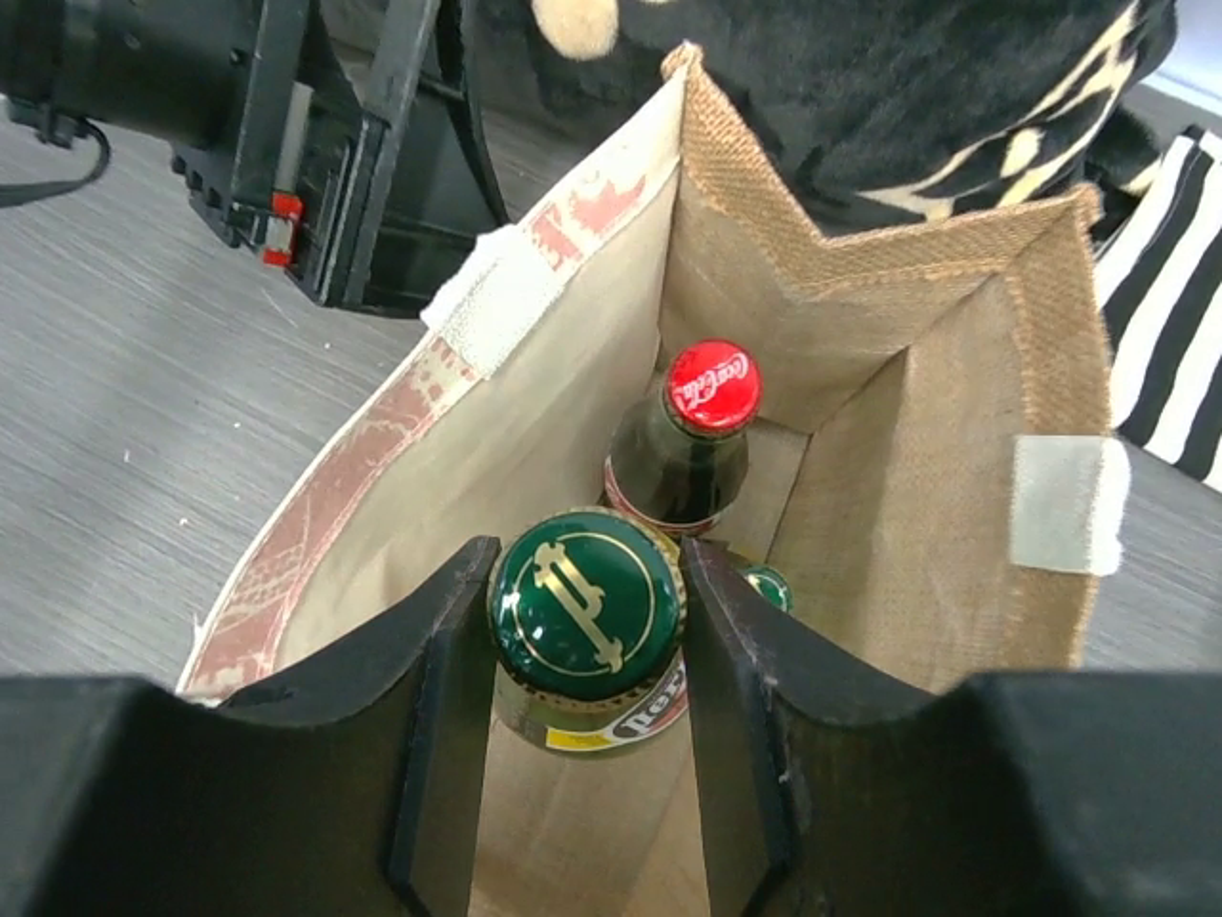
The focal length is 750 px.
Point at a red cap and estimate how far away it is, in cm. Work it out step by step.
Position in the image: (715, 373)
Opposite edges: (667, 386), (760, 386)
Apparent size = 760 − 667 = 93 px
Actual size ≈ 2.6 cm
Depth = focal length × actual size / apparent size = 750 × 2.6 / 93 = 21.0 cm
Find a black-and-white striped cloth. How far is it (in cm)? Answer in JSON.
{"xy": [1159, 268], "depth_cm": 45.7}
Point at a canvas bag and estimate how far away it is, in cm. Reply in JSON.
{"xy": [936, 488], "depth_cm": 25.5}
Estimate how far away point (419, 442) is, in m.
0.238
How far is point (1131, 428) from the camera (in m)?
0.442
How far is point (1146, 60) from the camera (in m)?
0.402
